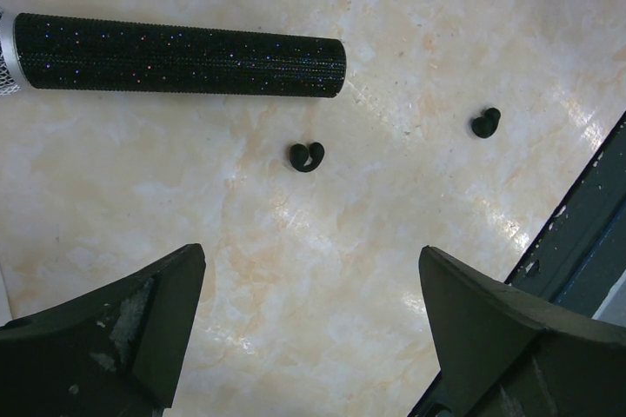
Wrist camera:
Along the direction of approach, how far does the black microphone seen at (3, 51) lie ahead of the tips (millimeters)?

101

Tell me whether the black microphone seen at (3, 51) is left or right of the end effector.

left

